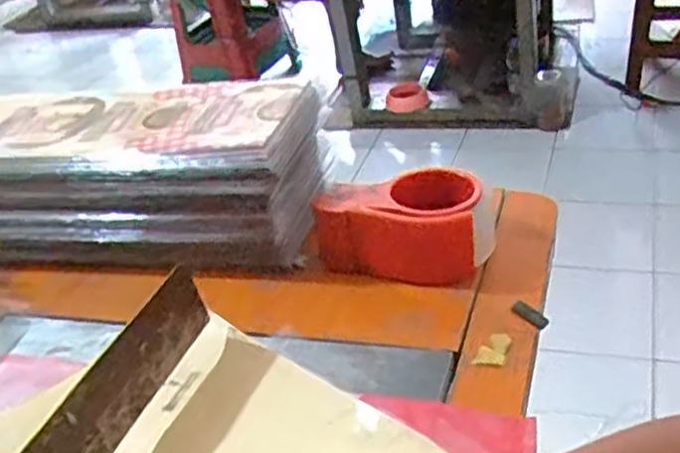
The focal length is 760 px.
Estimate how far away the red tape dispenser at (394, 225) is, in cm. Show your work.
Edge pixels: (315, 223), (496, 223)
Actual span ≈ 14.7 cm
Apparent span = 496 − 315 = 181 px
Distance from the camera = focal length × actual span ÷ apparent span = 760 × 14.7 ÷ 181 = 61.7 cm
